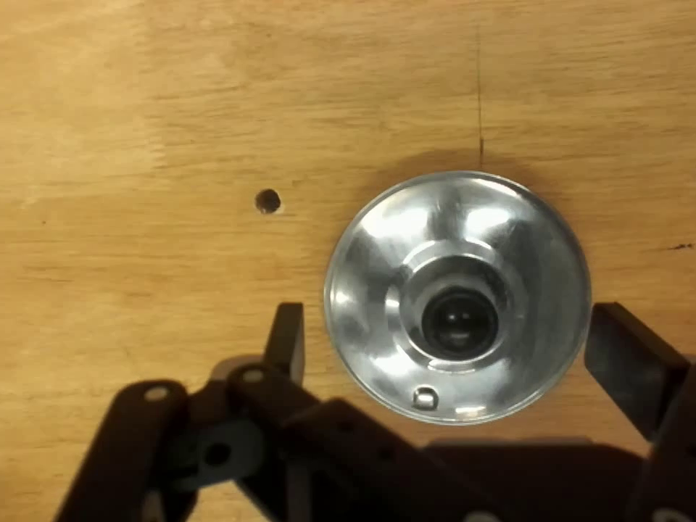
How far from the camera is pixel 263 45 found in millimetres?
192

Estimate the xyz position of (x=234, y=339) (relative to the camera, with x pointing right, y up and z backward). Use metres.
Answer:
(-0.046, -0.032, -0.215)

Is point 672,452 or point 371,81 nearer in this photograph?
point 672,452

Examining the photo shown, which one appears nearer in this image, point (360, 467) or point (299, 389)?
point (360, 467)

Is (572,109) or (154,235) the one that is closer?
(572,109)

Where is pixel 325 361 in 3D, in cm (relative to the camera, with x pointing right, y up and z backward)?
(-0.9, -4.0, -21.3)

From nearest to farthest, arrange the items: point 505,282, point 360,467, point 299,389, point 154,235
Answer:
point 360,467
point 299,389
point 505,282
point 154,235

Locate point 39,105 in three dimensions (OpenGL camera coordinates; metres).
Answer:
(-0.118, 0.060, -0.206)

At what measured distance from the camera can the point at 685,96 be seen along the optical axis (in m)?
0.18

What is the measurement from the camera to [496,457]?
0.09 meters

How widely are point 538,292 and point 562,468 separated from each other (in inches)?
4.05

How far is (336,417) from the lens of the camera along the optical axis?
3.63 inches

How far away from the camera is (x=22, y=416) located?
233mm

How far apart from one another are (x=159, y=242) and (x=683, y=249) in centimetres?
19.6

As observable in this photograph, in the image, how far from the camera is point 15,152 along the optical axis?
0.692 feet

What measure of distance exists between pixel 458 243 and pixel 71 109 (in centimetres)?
15.4

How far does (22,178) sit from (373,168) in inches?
5.49

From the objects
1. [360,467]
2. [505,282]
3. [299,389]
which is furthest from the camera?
[505,282]

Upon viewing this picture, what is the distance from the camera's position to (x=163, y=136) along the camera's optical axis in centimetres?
20.3

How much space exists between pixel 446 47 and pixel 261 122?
0.234ft

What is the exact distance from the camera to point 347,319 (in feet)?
0.64

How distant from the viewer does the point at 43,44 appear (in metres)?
0.20
